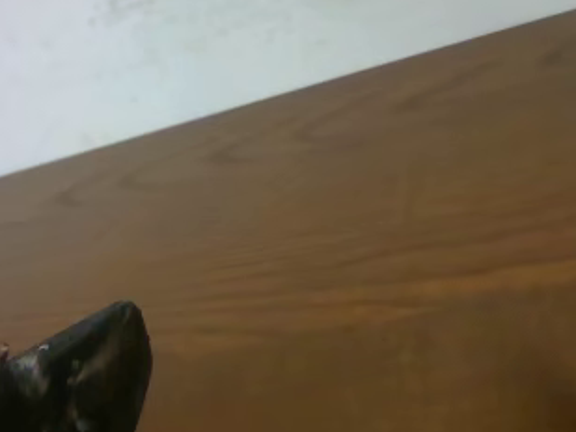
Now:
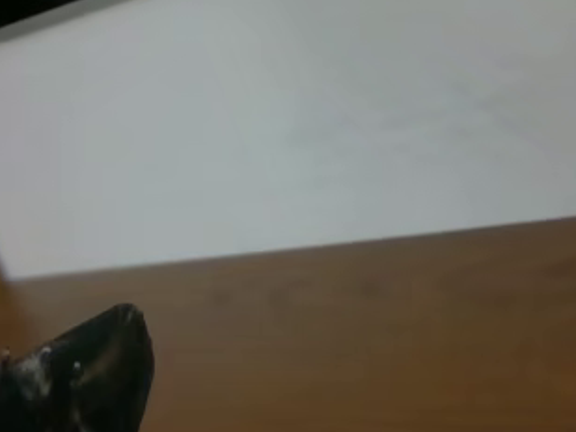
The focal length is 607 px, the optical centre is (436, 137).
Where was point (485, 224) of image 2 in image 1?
[341, 73]
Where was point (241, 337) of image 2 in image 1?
[92, 231]
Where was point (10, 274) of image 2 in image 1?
out of view
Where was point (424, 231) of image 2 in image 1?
[279, 91]
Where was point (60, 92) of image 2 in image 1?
out of view
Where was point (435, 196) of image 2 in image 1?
[283, 51]
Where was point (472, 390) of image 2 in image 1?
[335, 229]
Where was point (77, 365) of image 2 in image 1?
on the gripper
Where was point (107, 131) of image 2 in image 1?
out of view
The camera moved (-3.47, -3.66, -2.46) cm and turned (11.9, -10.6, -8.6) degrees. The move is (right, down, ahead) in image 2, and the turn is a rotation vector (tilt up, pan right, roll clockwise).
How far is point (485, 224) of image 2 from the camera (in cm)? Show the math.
In image 1: (341, 73)
Lens distortion: small
With the camera's turn undone = (341, 73) rotated by (-11.9, 10.6, 8.6) degrees = (455, 194)
Shift in x = 455 − 485 = -30 px
Pixels from centre = 455 − 436 = 19 px
Depth = (focal length × move right − pixels from centre × move ahead) / shift = (607 × (-3.47) − 19 × (-2.46)) / (-30) = (-2106.29 − (-46.74)) / (-30) = -2059.55 / (-30) = 68.7 cm
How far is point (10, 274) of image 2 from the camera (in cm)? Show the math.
In image 1: out of view, so can't triangulate
Depth ≈ 99.0 cm
